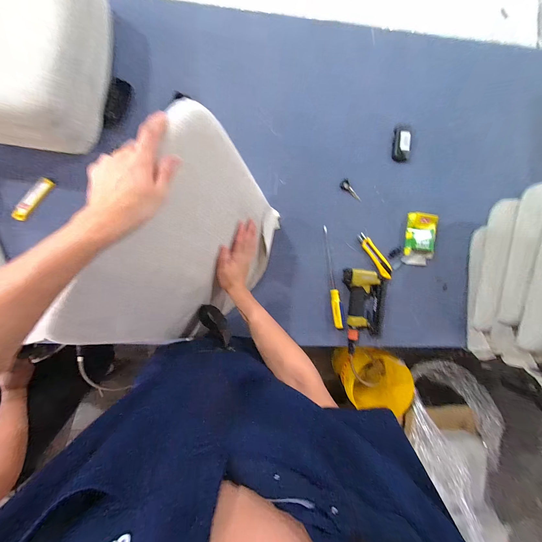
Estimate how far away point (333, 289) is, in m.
0.712
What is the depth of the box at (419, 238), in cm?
74.0
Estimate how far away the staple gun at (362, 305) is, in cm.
72.9
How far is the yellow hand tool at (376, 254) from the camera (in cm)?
74.3
